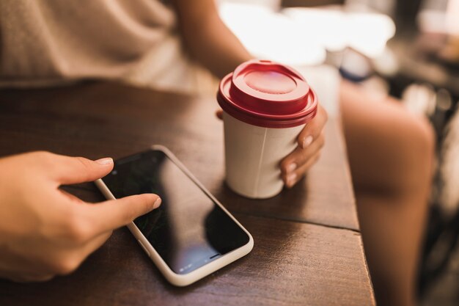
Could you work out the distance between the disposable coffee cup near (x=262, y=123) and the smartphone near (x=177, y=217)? About 11.5 cm apart.
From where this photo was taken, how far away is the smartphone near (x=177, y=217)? Depth: 50.1 cm.
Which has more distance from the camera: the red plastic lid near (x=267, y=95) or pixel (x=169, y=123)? Pixel (x=169, y=123) is the farther one.
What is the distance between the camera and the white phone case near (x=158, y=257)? Close to 46.0 cm.
